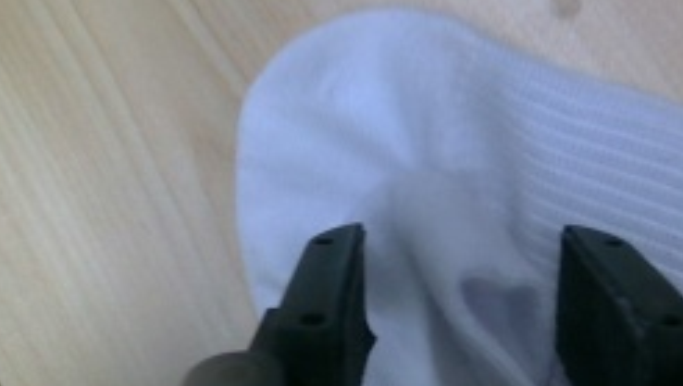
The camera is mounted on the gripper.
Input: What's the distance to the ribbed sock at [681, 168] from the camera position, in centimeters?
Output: 10.9 centimeters.
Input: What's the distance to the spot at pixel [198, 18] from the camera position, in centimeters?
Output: 14.2 centimeters.
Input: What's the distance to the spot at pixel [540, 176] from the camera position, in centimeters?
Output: 11.7 centimeters.
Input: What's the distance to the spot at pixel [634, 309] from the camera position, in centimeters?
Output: 6.9 centimeters.
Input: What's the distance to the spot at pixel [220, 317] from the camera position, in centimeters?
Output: 13.3 centimeters.
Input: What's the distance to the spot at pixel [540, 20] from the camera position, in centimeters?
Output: 12.0 centimeters.
